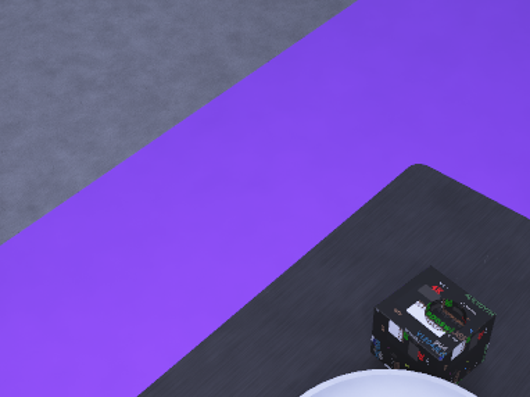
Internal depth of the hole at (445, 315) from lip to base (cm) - 0.9 centimeters
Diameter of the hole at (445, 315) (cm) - 2.9 centimeters
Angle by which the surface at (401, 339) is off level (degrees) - 89°
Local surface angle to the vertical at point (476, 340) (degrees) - 1°
